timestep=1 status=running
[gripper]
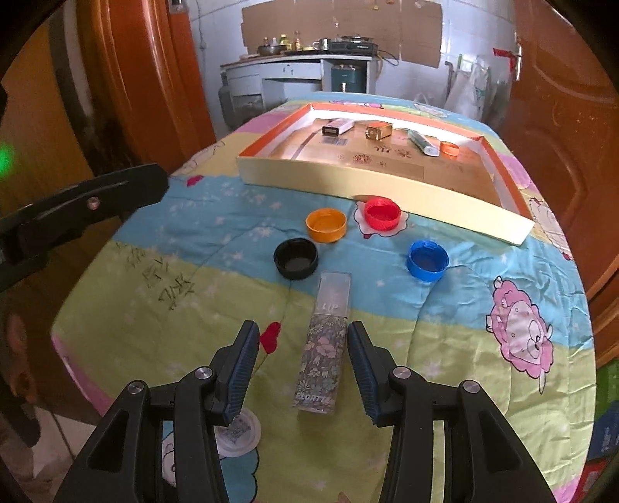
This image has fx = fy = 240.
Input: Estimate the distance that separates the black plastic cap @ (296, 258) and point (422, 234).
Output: about 104 mm
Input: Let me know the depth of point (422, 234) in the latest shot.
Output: about 176 mm
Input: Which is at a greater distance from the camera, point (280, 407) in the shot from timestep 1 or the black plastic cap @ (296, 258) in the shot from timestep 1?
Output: the black plastic cap @ (296, 258) in the shot from timestep 1
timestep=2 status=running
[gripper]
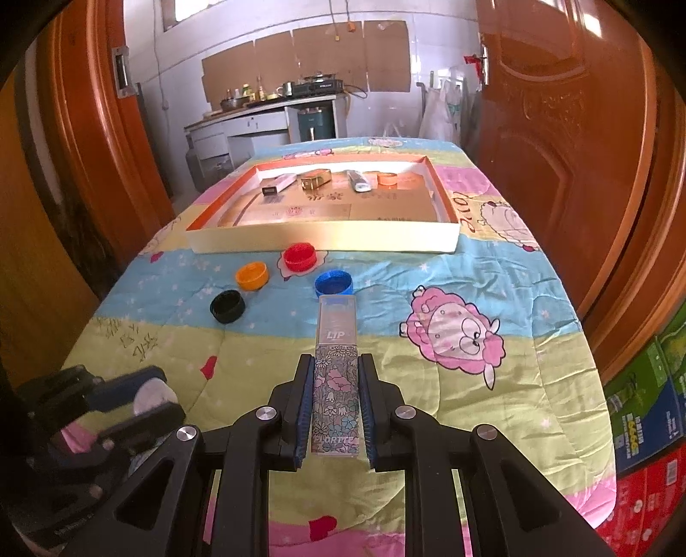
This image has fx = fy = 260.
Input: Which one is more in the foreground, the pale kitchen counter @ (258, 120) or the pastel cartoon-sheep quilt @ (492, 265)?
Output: the pastel cartoon-sheep quilt
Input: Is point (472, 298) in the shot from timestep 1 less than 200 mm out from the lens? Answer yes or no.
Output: yes
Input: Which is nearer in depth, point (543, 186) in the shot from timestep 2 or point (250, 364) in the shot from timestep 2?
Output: point (250, 364) in the shot from timestep 2
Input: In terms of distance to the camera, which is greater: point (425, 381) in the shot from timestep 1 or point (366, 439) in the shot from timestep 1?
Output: point (366, 439) in the shot from timestep 1
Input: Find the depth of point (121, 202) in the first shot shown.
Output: about 76 mm
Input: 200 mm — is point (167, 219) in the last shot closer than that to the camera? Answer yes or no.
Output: no
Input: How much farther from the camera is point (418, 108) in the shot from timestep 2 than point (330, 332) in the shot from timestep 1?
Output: 1509 mm
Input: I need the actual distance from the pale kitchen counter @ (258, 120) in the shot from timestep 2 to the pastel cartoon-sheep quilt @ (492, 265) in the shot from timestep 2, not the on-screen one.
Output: about 1840 mm
